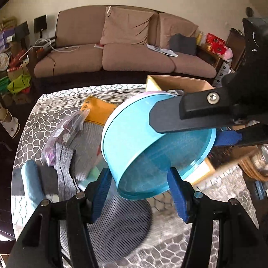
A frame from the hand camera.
<question>Could you figure out which of the cardboard box seen at (181, 82) and the spot at (92, 192) is farther away?</question>
<answer>The cardboard box seen at (181, 82)</answer>
<question>Estimate the camera's range to the patterned tablecloth seen at (161, 243). No need to be exact.</question>
<answer>About 209 mm</answer>
<question>Checking: how far is the sofa seen at (120, 51) from my camera right now? No need to be exact.</question>
<answer>About 915 mm</answer>
<question>Does the spot at (116, 75) appear deeper in the image than the spot at (211, 131)?</question>
<answer>Yes</answer>
<question>Please tell me the depth of the spot at (78, 109) as seen from the camera. No need to be exact.</question>
<answer>About 430 mm</answer>
